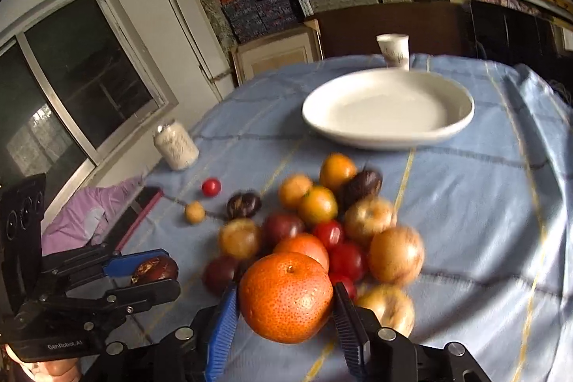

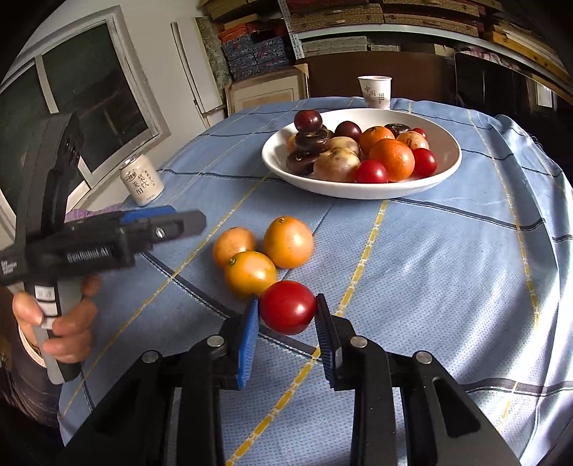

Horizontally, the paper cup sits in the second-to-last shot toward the right.
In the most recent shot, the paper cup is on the right.
